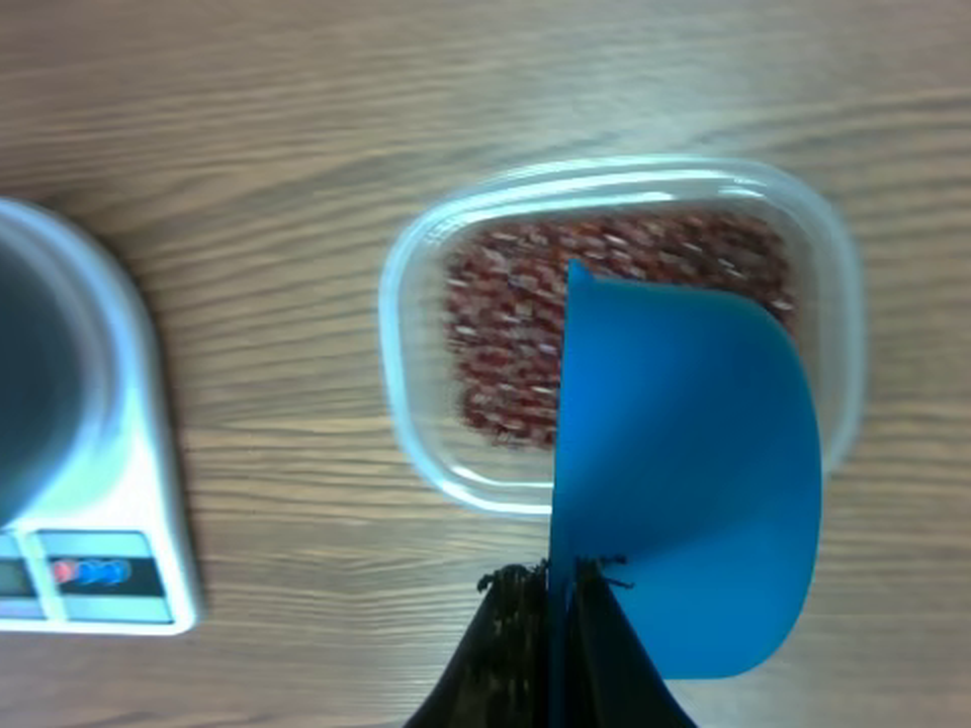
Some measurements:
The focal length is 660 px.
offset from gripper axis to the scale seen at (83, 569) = 24.8 cm left and 16.3 cm down
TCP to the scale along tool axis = 18.4 cm
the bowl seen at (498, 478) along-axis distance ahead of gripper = 14.4 cm
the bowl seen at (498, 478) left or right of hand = left
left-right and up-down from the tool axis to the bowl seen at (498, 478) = 2.8 cm left and 7.8 cm down
